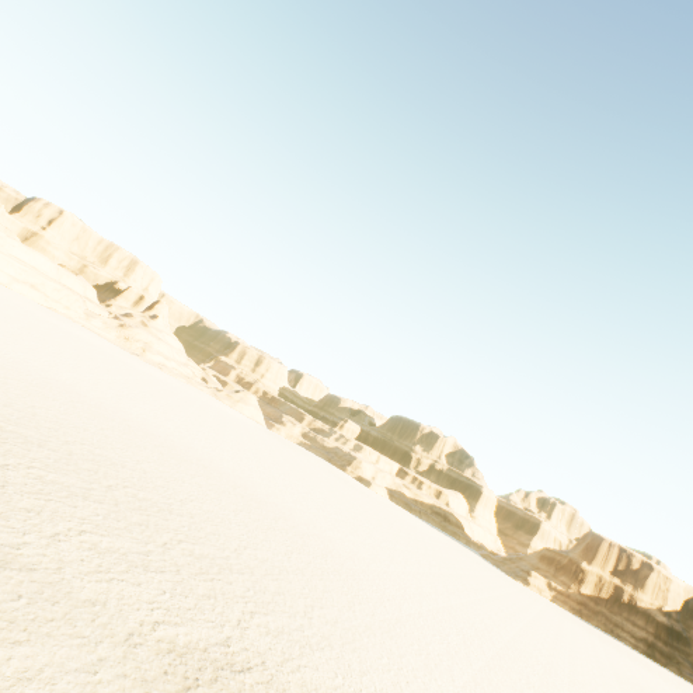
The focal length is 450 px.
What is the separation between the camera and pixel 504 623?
110ft

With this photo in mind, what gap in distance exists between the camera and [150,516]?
14927 millimetres

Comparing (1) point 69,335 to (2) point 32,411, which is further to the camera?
(1) point 69,335

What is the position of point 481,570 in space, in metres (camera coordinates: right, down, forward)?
(19.78, 33.38, 65.23)

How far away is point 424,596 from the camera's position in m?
26.9

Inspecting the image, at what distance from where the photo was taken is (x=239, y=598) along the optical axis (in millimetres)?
12781

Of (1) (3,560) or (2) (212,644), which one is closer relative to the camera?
(1) (3,560)

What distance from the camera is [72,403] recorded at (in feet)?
79.0

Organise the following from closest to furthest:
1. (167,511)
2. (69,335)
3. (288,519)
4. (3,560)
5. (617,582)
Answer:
(3,560) → (167,511) → (288,519) → (69,335) → (617,582)

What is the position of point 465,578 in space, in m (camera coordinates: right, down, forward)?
(12.17, 24.35, 45.71)

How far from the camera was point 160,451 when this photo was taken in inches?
983

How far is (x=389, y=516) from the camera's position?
64.5m

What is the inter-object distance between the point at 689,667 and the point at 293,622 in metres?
91.4

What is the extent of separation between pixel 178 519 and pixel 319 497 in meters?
28.6

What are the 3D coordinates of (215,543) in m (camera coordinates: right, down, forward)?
(-4.91, 7.41, 15.93)

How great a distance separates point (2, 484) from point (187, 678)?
7.45 m

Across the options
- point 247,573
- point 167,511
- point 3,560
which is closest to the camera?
point 3,560

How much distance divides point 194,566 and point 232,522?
6.53 meters

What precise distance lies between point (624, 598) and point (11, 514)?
312 ft

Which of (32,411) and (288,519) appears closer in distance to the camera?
(32,411)

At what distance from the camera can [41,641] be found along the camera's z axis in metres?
7.06

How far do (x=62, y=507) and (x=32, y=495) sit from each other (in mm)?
818

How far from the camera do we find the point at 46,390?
931 inches
